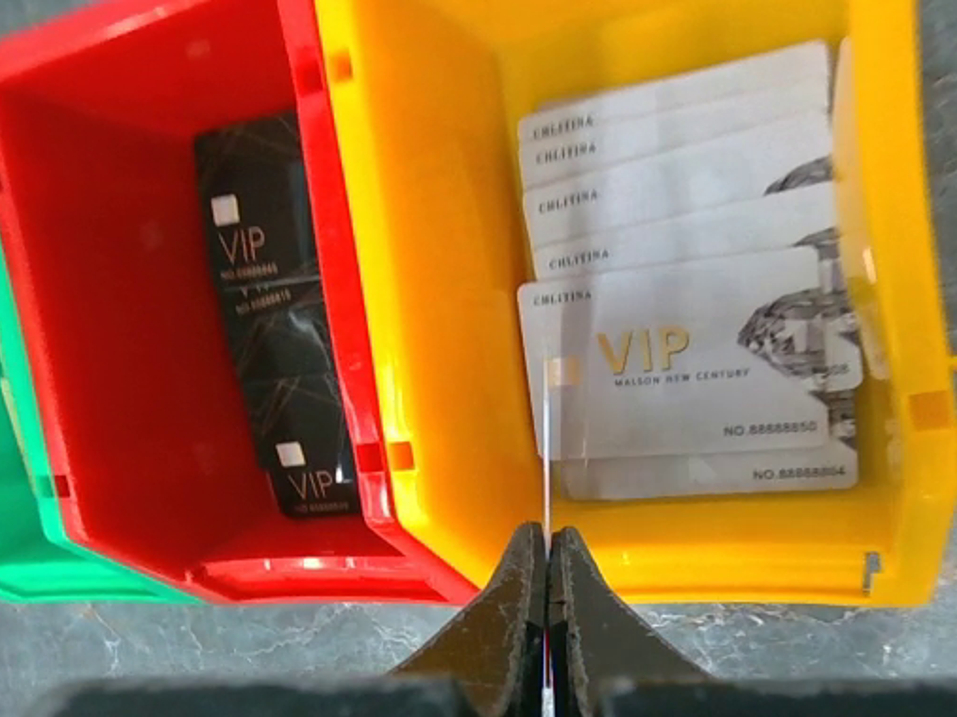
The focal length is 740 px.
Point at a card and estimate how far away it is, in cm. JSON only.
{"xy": [772, 159], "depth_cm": 19.1}
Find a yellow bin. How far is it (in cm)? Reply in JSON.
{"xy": [436, 80], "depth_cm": 18.4}
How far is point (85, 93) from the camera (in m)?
0.211
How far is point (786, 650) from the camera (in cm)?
23.2
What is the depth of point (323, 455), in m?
0.268
